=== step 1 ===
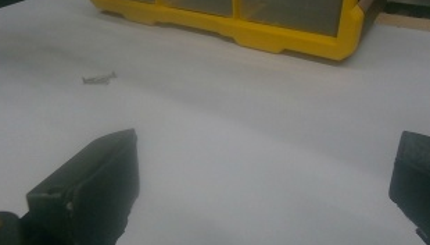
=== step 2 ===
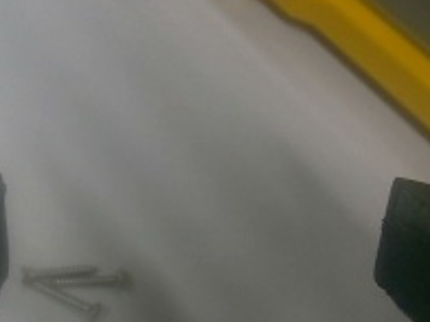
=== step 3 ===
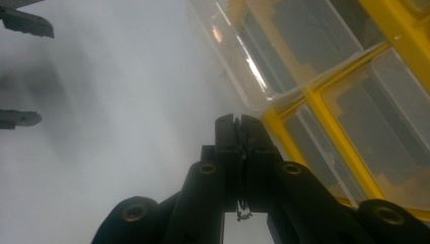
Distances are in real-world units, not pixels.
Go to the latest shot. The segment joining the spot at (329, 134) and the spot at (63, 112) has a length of 32.8 cm.
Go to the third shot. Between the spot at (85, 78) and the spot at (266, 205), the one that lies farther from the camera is the spot at (85, 78).
